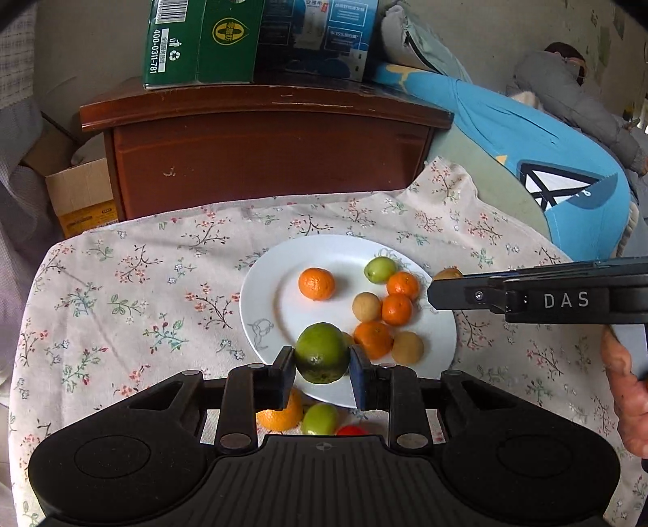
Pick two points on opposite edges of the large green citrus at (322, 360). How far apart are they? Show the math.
True size ≈ 3.0 cm
Edges: (322, 322), (322, 384)
Apparent size = 384 - 322 = 62 px
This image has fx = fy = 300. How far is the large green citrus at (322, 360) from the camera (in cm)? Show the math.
Depth = focal length · true size / apparent size = 300 · 3.0 / 62 = 14.5 cm
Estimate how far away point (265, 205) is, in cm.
37.5
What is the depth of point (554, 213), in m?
0.284
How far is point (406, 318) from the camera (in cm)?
26.4
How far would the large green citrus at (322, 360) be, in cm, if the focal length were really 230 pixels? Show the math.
Depth = focal length · true size / apparent size = 230 · 3.0 / 62 = 11.1 cm
